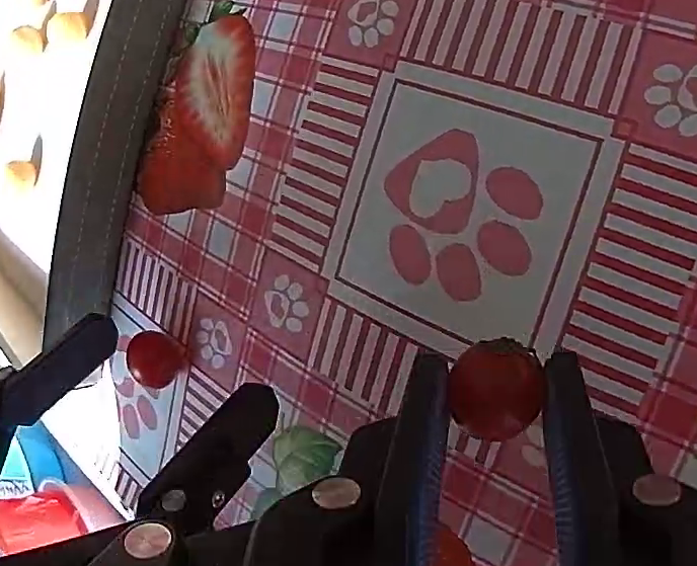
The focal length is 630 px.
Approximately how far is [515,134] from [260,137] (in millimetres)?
94

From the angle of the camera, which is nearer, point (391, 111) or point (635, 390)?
point (635, 390)

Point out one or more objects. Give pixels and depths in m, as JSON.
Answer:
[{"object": "held tomato", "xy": [497, 390], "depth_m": 0.118}]

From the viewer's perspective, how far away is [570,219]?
0.482 ft

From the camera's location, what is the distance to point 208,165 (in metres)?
0.228

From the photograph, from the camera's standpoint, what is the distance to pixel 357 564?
76 millimetres

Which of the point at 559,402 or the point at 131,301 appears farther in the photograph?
the point at 131,301

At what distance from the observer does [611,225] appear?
0.141 meters

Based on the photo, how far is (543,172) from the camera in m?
0.151

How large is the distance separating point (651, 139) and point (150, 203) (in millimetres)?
196

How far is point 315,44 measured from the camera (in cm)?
19.5

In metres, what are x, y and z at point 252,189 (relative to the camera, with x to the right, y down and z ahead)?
(-0.034, -0.031, 0.214)

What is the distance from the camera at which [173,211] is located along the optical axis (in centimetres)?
24.2

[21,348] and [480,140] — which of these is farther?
[21,348]

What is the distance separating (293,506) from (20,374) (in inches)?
6.70

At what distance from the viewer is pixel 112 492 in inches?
10.91

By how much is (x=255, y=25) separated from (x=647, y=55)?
140 millimetres

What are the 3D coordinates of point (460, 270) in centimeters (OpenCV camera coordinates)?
(3.0, -0.3, 16.7)
